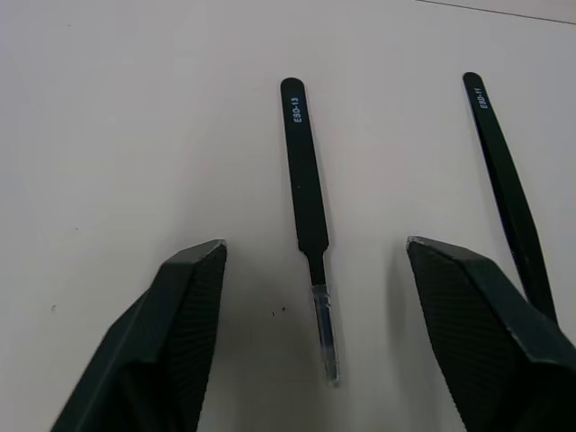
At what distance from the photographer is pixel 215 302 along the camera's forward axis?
0.267 ft

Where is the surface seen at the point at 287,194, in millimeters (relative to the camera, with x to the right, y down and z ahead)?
(0, -6, 116)

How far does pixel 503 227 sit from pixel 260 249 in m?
0.08

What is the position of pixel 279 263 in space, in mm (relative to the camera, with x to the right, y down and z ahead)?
(-3, 15, 105)

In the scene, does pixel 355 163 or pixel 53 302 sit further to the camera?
pixel 355 163

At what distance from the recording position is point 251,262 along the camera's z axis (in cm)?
10.5

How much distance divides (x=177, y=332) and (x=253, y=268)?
0.04 m

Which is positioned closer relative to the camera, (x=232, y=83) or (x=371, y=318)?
(x=371, y=318)

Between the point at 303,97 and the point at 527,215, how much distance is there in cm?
8.9

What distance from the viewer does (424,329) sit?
0.323 ft

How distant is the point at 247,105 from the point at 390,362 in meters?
0.10

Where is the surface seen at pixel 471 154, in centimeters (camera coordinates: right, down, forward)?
(6.8, -2.2, 13.2)

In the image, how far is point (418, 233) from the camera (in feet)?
0.37

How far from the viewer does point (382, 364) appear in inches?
3.69

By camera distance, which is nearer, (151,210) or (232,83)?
(151,210)

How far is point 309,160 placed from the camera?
0.12m

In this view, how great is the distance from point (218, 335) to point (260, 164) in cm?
5.7

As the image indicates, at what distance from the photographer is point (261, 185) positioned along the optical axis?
0.12 m

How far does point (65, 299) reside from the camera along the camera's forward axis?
9.6cm

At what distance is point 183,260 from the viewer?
0.07m

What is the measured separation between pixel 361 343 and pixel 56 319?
3.23 inches
